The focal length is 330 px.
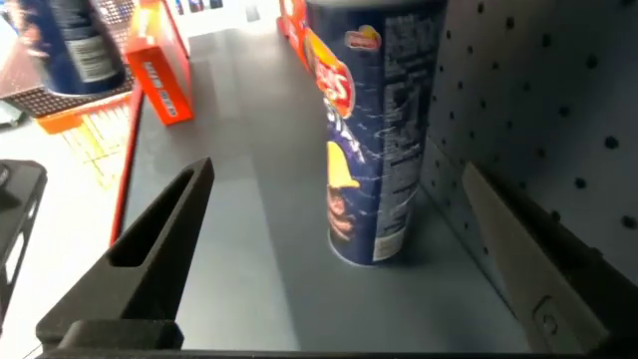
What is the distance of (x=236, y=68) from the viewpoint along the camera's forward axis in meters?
0.550

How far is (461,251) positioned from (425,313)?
6.6 centimetres

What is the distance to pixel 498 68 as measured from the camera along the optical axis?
0.186 metres

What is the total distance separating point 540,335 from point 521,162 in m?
0.134

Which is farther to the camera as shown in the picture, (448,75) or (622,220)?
(448,75)

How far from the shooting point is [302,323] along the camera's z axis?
25.6cm

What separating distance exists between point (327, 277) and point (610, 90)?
22.1cm

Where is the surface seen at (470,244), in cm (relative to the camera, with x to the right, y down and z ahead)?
(12.7, 5.6, 27.2)

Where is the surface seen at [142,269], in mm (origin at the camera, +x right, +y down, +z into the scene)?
(-40, 21, 74)

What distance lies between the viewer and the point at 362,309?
26.1cm

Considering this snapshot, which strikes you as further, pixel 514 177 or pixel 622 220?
pixel 514 177

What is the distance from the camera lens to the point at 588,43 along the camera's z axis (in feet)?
0.454

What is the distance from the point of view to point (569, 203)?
0.541 feet

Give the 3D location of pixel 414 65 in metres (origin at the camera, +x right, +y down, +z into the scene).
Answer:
(0.044, -0.051, 0.149)

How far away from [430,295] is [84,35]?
340 millimetres

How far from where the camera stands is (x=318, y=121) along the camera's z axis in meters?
0.437

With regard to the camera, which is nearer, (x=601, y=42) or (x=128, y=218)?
(x=601, y=42)

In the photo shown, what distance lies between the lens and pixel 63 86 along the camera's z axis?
266mm

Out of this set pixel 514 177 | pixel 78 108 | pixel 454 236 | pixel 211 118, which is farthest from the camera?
pixel 78 108

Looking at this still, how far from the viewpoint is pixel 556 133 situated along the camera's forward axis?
163mm

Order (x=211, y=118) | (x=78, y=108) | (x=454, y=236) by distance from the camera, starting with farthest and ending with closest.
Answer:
(x=78, y=108) → (x=211, y=118) → (x=454, y=236)

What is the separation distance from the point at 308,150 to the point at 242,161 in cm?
7.9

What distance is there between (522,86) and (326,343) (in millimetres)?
213
